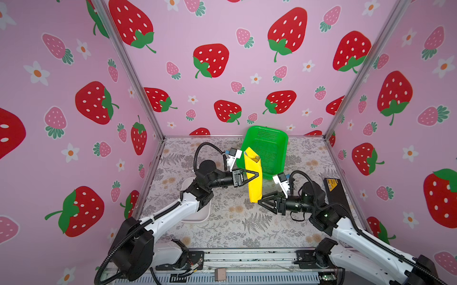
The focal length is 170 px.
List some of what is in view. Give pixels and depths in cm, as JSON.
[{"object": "small pink block", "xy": [220, 274], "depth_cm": 70.1}, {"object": "aluminium rail frame", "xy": [237, 266], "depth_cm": 74.0}]
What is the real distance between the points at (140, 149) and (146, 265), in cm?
72.5
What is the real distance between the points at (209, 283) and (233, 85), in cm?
96.8
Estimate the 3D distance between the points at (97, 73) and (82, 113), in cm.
25.6
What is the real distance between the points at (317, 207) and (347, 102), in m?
0.785
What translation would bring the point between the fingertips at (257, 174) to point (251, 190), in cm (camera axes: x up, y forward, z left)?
-6.0, -0.8, 2.1
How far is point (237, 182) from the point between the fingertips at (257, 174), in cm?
9.9
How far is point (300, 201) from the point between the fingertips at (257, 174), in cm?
18.1
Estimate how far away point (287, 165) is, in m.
1.086
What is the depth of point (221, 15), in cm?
74.9
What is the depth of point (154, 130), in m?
1.193
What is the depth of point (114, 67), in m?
0.801
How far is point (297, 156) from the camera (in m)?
1.137
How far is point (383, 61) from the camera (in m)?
0.812
